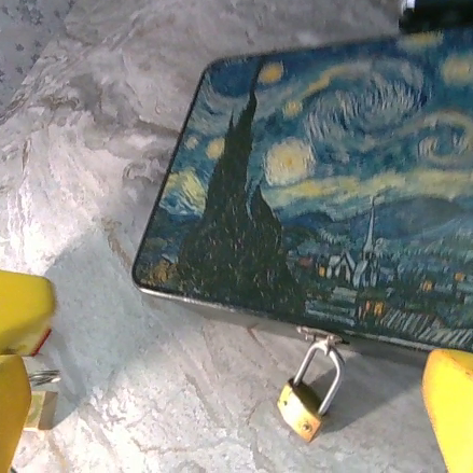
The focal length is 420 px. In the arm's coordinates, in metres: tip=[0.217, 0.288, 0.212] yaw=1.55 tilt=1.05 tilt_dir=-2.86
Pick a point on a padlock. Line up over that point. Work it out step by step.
Padlock: pixel (304, 403)
Going straight down, the gripper lands at: (380, 426)
Error right in the picture ~ -0.035 m
Error up in the picture ~ 0.012 m
Picture right, in the arm's axes = (cos(yaw), sin(yaw)) = (cos(1.55), sin(1.55)) = (0.021, 1.000)
Picture up, in the arm's axes = (-sin(yaw), cos(yaw)) = (-1.000, 0.021)
Move = error right * picture right + error up * picture up = -0.035 * (0.021, 1.000) + 0.012 * (-1.000, 0.021) = (-0.013, -0.035) m
Goal = tip + move = (0.217, 0.288) + (-0.013, -0.035) = (0.204, 0.253) m
Distance to move = sqrt((-0.013)**2 + (-0.035)**2) = 0.037 m
Lined up already (within 0.02 m)? 0.037 >= 0.02, so no
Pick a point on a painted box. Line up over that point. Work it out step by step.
Painted box: pixel (362, 205)
Going straight down, the gripper lands at: (380, 426)
Error right in the picture ~ 0.025 m (measured in the arm's xy plane; from this camera angle, the point appears left of the landing spot)
Error up in the picture ~ 0.096 m
Picture right, in the arm's axes = (cos(yaw), sin(yaw)) = (cos(1.55), sin(1.55)) = (0.021, 1.000)
Picture up, in the arm's axes = (-sin(yaw), cos(yaw)) = (-1.000, 0.021)
Move = error right * picture right + error up * picture up = 0.025 * (0.021, 1.000) + 0.096 * (-1.000, 0.021) = (-0.095, 0.027) m
Goal = tip + move = (0.217, 0.288) + (-0.095, 0.027) = (0.122, 0.315) m
Distance to move = sqrt((-0.095)**2 + 0.027**2) = 0.099 m
Lined up already (within 0.02 m)? 0.099 >= 0.02, so no
